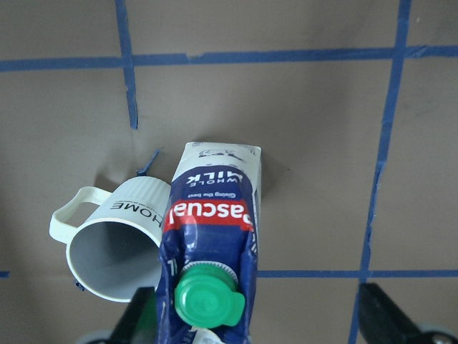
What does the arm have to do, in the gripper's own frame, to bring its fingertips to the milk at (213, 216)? 0.021 m to the left / 0.035 m up / 0.016 m forward
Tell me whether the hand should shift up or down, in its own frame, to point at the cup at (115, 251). down
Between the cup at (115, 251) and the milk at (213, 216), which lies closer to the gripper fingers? the milk
